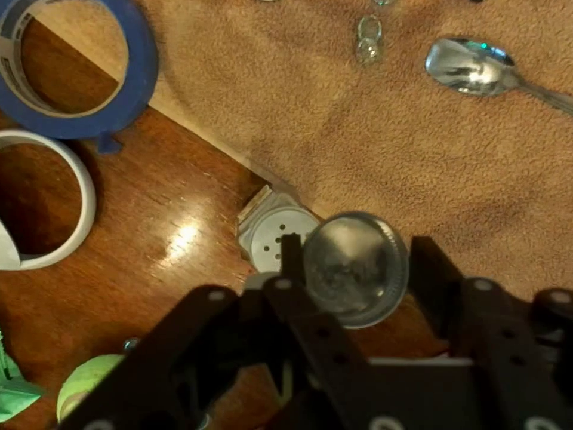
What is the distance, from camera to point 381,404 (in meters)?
0.074

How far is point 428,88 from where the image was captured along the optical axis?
32.4 centimetres

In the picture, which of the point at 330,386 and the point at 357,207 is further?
the point at 357,207

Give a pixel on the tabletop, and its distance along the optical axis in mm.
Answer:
(188, 173), 316 mm

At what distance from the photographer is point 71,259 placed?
0.313 meters

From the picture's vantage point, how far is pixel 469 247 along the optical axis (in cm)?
34.2

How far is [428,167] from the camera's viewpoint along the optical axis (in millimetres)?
331

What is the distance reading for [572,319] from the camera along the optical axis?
0.365 ft

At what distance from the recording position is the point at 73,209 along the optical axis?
1.014 ft

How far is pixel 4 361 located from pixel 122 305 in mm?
88

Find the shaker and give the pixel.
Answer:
(277, 230)

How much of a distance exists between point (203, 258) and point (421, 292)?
7.93 inches

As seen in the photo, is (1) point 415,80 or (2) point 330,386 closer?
(2) point 330,386

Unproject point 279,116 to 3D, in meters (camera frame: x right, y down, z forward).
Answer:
(-0.005, -0.070, 0.313)

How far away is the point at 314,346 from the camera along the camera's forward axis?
0.300 feet

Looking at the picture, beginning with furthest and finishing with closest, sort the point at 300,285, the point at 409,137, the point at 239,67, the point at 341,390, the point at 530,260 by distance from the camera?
1. the point at 530,260
2. the point at 409,137
3. the point at 239,67
4. the point at 300,285
5. the point at 341,390

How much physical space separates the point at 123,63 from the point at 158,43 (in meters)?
0.028

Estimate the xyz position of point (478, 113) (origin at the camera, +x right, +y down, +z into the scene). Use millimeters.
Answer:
(143, -75, 330)

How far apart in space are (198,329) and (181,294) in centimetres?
23.3
